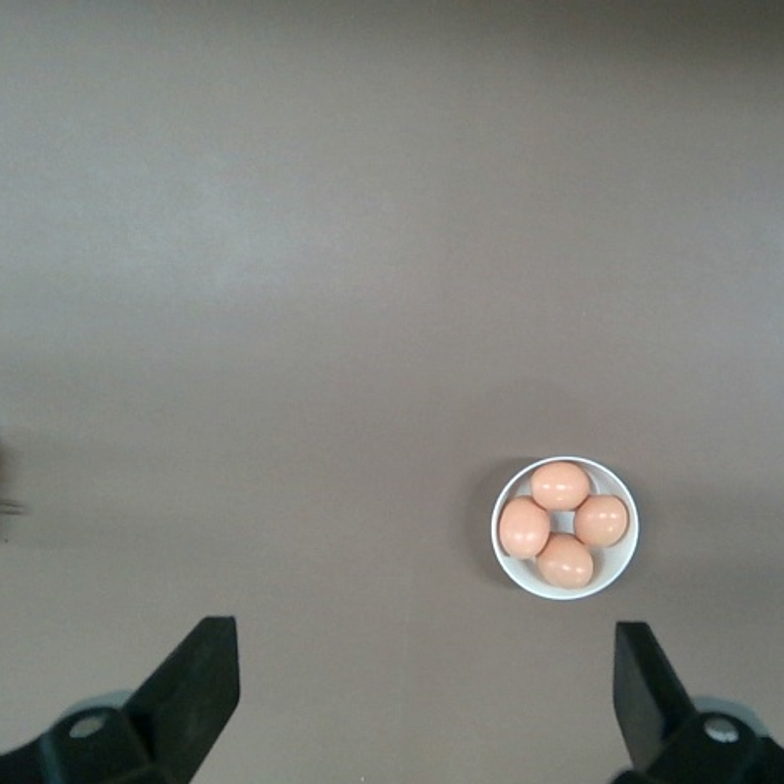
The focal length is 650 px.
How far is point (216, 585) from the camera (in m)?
0.57
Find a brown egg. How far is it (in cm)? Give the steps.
Position in the image: (563, 563)
Edges: (544, 548), (590, 579)
Span in pixels = sqrt((590 - 544)^2 + (579 - 548)^2) = 55 px
Actual span: about 4.4 cm
Distance = focal length * actual span / span in pixels = 650 * 4.4 / 55 = 52.0 cm
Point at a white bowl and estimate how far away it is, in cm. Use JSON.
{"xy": [608, 560], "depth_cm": 53.2}
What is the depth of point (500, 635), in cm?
57.6
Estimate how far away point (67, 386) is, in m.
0.56
